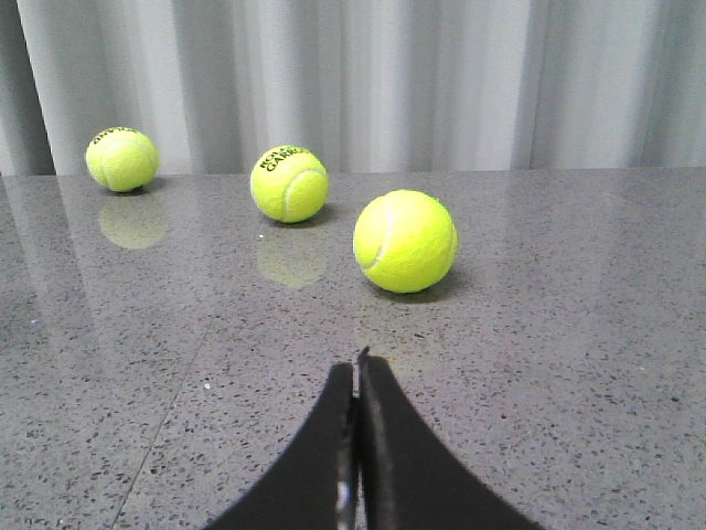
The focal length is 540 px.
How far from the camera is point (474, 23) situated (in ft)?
1.95

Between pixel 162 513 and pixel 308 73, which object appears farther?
pixel 308 73

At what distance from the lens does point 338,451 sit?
7.9 centimetres

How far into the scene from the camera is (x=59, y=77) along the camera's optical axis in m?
0.62

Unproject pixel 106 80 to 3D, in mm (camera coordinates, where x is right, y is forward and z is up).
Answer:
(-278, 626, 197)

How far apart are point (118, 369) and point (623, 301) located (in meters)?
0.30

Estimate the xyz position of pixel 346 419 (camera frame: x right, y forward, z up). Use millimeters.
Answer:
(0, 88, -27)

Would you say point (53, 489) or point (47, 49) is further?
point (47, 49)

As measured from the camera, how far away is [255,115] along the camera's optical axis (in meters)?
0.64

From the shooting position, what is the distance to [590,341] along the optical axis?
30.1 cm

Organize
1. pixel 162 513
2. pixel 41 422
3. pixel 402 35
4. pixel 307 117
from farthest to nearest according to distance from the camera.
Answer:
pixel 307 117 > pixel 402 35 > pixel 41 422 > pixel 162 513

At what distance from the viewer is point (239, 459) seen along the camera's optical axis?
225 mm

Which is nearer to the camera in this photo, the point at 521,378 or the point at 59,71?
the point at 521,378

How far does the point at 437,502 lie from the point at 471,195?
50.1 cm

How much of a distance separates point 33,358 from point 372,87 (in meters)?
0.45

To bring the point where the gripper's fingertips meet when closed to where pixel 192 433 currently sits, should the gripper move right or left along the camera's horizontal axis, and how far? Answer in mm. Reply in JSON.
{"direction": "left", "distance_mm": 72}

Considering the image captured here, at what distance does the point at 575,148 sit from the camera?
2.145ft

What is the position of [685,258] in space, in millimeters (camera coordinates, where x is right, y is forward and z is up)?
(244, 398, -5)

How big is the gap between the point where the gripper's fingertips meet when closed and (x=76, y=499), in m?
0.15

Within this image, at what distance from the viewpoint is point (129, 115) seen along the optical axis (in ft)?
2.11

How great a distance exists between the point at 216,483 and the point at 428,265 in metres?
0.17

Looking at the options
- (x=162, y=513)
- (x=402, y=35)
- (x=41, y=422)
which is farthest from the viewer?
(x=402, y=35)

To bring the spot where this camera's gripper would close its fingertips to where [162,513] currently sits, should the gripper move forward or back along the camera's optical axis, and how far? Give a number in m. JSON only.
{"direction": "forward", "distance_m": 0.086}

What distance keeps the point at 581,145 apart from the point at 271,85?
371mm

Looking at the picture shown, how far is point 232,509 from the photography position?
0.216 ft

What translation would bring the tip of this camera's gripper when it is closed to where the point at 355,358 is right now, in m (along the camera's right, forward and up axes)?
(0.000, 0.172, -0.024)

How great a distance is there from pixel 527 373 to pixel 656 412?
57 millimetres
